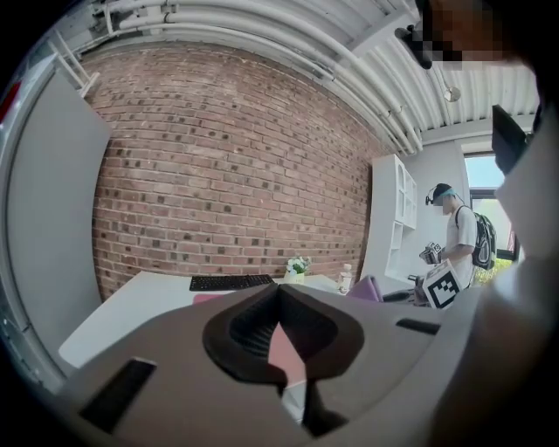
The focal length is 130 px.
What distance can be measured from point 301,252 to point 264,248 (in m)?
0.29

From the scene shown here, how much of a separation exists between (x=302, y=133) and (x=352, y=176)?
0.64 m

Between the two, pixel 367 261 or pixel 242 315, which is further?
pixel 367 261

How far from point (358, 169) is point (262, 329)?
4.961ft

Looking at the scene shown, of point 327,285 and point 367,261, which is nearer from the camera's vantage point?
point 327,285

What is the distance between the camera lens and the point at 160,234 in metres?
0.56

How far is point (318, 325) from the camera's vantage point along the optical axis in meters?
0.06

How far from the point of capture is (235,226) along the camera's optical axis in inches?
28.64

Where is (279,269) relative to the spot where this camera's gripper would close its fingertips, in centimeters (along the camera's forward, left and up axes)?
(75.1, -0.1, -27.2)

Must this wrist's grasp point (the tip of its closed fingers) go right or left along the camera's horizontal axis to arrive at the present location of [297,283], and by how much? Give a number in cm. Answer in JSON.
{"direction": "right", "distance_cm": 10.9}

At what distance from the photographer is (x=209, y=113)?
603 millimetres

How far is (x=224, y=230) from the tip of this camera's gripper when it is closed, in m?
0.67

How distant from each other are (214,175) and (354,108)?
1.76 metres

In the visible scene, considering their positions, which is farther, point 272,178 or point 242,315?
point 272,178

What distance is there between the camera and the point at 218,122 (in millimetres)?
636

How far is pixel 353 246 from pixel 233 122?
1433 millimetres

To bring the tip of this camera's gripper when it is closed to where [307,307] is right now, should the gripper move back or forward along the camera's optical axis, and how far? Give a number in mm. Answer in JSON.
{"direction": "back", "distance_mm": 38}

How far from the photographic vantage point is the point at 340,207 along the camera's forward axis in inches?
42.33

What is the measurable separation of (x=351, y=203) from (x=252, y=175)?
0.94m

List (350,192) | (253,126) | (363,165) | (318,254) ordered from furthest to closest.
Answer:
(363,165) > (350,192) > (318,254) > (253,126)

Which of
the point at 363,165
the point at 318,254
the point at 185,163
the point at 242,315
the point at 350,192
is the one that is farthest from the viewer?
the point at 363,165

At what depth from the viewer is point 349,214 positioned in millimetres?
1141

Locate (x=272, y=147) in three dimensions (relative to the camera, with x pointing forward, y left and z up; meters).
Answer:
(0.789, 0.031, 0.476)

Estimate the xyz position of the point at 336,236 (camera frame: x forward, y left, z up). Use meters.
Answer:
(1.078, -0.508, -0.128)

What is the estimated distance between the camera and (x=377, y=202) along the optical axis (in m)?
1.14

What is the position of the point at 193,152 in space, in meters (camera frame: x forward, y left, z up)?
(0.599, 0.459, 0.377)

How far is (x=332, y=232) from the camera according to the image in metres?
1.05
